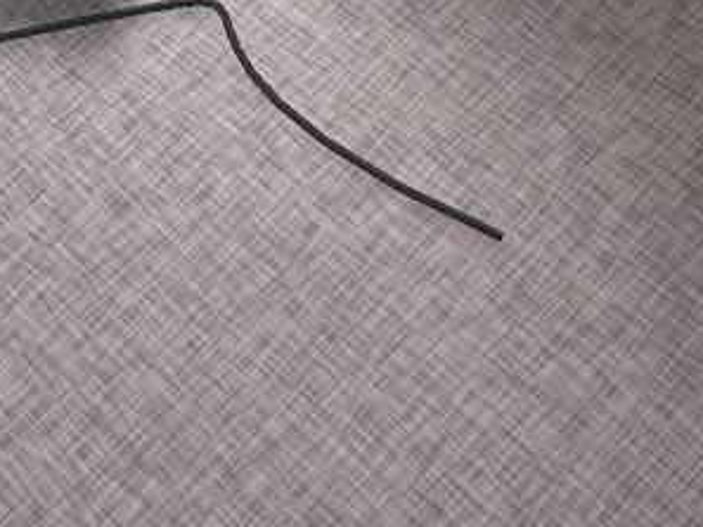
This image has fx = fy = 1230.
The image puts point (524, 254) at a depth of 49.1 centimeters.
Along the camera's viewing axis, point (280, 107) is 52.9 centimeters out.
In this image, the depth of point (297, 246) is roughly 51.0 centimeters.
